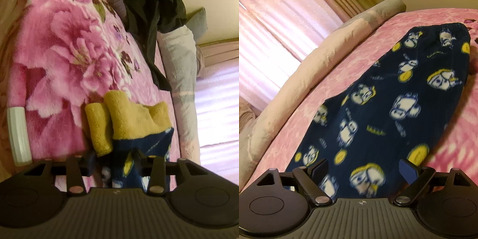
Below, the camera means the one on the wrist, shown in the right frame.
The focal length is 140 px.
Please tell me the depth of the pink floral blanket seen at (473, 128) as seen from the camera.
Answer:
about 13.9 cm
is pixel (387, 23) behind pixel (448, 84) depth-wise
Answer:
yes
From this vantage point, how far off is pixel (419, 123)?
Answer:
about 17.9 cm
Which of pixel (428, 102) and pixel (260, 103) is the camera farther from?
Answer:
pixel (260, 103)
